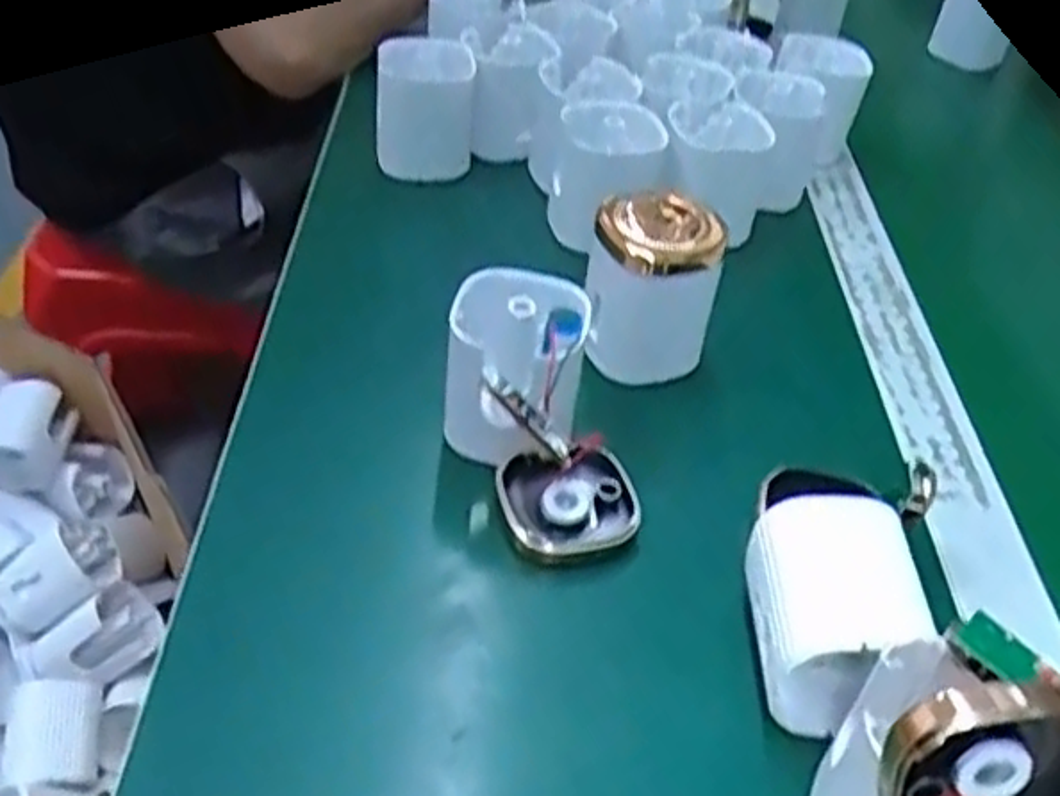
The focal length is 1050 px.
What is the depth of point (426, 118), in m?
0.600
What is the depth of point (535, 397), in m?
0.397
